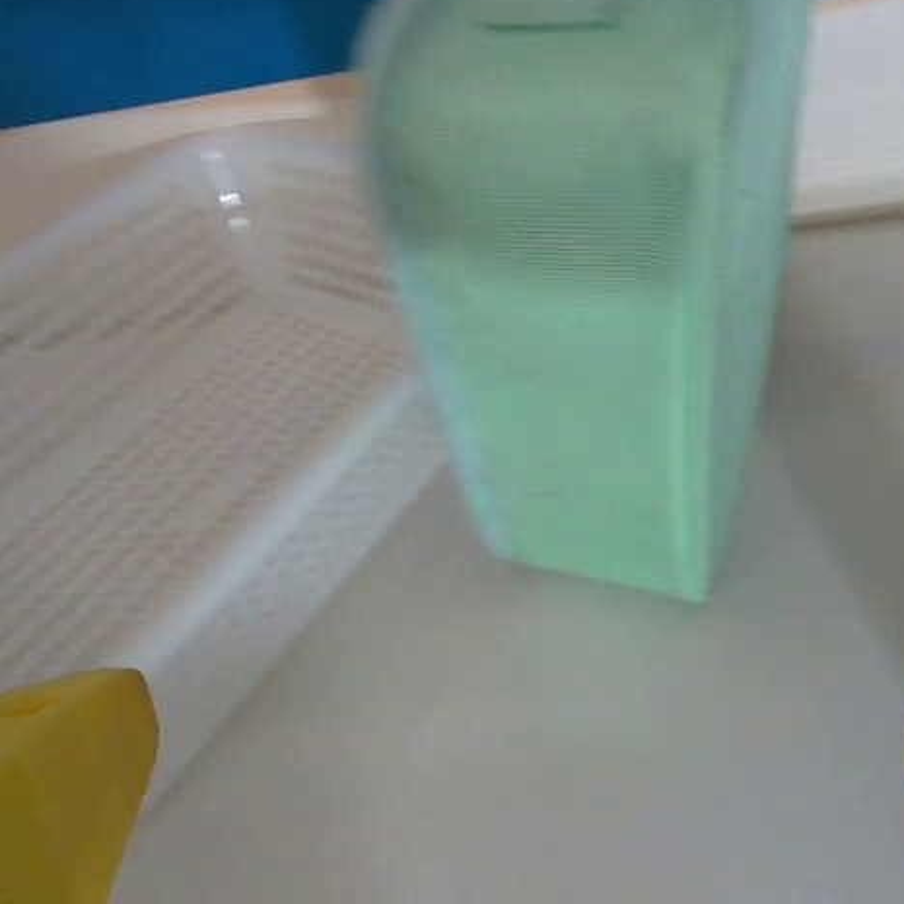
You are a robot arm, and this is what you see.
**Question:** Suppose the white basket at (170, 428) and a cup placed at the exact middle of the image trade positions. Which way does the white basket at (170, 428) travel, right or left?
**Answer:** Right.

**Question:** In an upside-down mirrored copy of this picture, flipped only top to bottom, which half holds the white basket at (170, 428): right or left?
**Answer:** Left.

